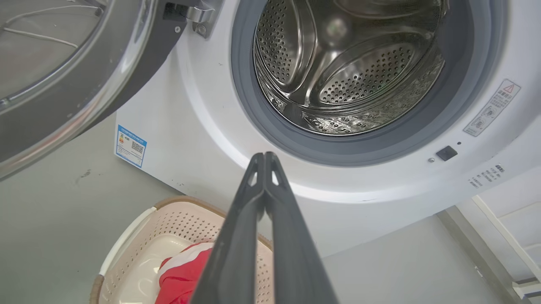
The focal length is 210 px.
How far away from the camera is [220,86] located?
1.144ft

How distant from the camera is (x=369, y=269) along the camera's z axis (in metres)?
0.745

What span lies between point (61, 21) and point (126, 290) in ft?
1.464

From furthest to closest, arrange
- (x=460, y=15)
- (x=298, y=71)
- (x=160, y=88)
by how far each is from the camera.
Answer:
(x=298, y=71) → (x=160, y=88) → (x=460, y=15)

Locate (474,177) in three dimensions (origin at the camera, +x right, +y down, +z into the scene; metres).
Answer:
(0.323, 0.049, 0.315)

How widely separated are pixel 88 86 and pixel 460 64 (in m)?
0.416

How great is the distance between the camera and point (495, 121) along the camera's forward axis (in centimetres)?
27.8

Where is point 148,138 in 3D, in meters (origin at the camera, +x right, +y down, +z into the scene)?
(-0.251, -0.017, 0.438)

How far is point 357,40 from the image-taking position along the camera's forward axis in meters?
0.598

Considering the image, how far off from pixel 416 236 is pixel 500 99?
1026mm

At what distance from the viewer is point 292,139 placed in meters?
0.387

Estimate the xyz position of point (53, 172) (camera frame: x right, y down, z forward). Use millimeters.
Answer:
(-473, 56, 445)

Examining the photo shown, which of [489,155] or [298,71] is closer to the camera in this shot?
[489,155]

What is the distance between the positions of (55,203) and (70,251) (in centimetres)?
10.8

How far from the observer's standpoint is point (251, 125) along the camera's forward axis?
38.1 cm

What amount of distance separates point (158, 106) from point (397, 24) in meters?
0.634

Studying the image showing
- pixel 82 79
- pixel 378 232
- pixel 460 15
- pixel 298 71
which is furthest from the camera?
pixel 298 71

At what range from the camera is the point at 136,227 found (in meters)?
0.318

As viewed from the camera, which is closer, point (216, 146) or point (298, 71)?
point (216, 146)

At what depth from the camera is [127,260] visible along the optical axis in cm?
37.3

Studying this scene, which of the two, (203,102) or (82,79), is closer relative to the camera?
(82,79)

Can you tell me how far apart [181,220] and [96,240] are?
16.8cm

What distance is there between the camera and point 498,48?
22.8cm
